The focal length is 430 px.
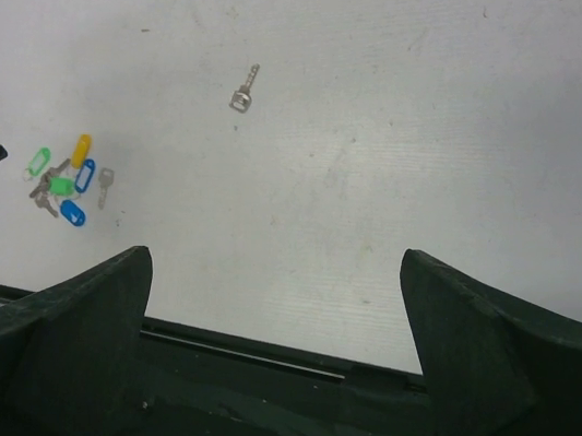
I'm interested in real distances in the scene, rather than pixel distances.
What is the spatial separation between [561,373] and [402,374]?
1.148 feet

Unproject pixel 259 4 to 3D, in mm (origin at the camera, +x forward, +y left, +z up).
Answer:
(444, 33, 225)

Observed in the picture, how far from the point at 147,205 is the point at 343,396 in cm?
30.2

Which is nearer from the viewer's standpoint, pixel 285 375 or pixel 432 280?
pixel 432 280

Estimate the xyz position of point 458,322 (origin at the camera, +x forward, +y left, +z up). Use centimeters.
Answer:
(10.6, -4.1, -2.5)

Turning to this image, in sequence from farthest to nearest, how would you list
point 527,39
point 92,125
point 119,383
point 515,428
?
1. point 92,125
2. point 527,39
3. point 119,383
4. point 515,428

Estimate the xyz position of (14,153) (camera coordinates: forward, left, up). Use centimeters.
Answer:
(61.5, 40.5, 9.4)

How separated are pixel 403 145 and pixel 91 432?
1.111ft

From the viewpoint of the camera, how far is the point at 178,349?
490mm

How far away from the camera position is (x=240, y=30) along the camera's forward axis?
454mm

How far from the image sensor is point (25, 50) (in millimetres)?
605

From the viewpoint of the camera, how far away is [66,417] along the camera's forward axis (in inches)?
3.59

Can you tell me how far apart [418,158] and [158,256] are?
1.019ft

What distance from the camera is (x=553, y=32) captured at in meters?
0.335

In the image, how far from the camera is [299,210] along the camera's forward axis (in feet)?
1.403

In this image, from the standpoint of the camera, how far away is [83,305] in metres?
0.098

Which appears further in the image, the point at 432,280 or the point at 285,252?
the point at 285,252

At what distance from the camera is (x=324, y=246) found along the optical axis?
417mm

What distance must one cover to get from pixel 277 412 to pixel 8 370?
0.406 m

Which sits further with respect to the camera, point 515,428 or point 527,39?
point 527,39

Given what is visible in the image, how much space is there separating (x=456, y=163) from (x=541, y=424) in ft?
1.049

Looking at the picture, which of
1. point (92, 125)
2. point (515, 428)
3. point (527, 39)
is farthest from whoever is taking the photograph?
point (92, 125)

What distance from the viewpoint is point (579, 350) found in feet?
0.212
